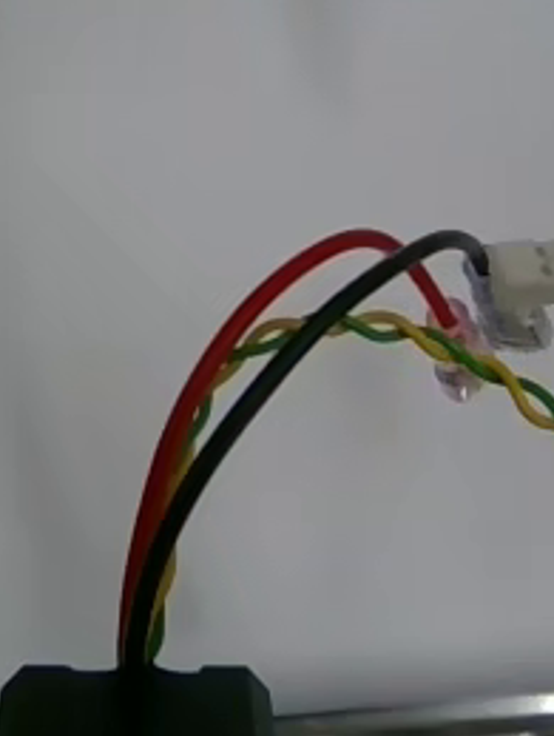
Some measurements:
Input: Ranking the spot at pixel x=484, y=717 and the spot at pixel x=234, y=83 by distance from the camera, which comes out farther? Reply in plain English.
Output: Of the spot at pixel x=484, y=717 and the spot at pixel x=234, y=83, the one farther from the camera is the spot at pixel x=484, y=717.
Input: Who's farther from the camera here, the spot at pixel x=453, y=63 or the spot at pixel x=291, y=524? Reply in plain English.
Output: Measured from the camera, the farther of the spot at pixel x=453, y=63 and the spot at pixel x=291, y=524 is the spot at pixel x=291, y=524.
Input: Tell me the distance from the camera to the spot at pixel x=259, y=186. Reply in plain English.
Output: In this image, the depth of the spot at pixel x=259, y=186 is roughly 187 mm.
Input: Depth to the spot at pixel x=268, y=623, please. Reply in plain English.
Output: From where the picture was taken, the spot at pixel x=268, y=623 is about 222 mm away.
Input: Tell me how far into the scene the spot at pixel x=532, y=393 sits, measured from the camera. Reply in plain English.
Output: The estimated depth of the spot at pixel x=532, y=393 from the camera is 201 mm.
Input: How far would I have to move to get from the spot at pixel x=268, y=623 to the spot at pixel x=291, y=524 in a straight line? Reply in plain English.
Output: Between the spot at pixel x=268, y=623 and the spot at pixel x=291, y=524, the distance is 22 mm.
